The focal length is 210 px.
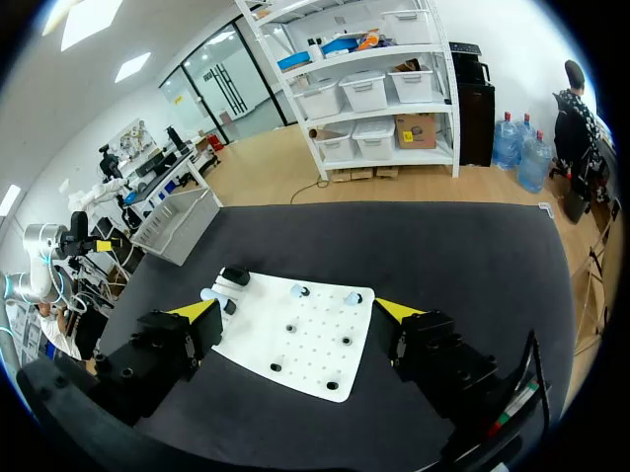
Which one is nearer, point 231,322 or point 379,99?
point 231,322

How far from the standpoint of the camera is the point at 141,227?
59.0cm

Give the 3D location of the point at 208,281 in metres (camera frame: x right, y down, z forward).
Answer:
(-0.225, 0.100, 0.399)

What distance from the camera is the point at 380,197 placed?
1.48 m

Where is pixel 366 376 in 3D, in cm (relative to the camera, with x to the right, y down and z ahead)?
(6.5, 16.9, 20.4)

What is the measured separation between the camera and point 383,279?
28.5 centimetres

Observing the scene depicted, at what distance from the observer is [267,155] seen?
276.1 centimetres

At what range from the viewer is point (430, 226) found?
1.019 feet

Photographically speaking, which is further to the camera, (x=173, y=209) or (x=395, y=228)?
(x=173, y=209)

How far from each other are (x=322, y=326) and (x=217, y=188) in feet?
9.45

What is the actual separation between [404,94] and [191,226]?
1410 mm

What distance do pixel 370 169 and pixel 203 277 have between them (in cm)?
157.7

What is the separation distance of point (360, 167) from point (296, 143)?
4.398 ft

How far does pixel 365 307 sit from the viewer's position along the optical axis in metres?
0.26

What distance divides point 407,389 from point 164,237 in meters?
0.82

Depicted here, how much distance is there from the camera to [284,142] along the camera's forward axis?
112.13 inches

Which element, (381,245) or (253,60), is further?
(253,60)

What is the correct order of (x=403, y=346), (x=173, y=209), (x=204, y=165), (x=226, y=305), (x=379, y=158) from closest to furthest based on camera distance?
(x=403, y=346) → (x=226, y=305) → (x=173, y=209) → (x=379, y=158) → (x=204, y=165)

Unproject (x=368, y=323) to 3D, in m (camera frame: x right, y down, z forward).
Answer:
(0.069, 0.111, 0.244)

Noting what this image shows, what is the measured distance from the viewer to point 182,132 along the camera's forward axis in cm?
378.9

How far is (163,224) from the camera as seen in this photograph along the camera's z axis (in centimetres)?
66.7

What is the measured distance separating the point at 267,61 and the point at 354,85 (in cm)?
253.7

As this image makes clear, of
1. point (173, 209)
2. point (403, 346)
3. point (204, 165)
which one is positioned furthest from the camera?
point (204, 165)
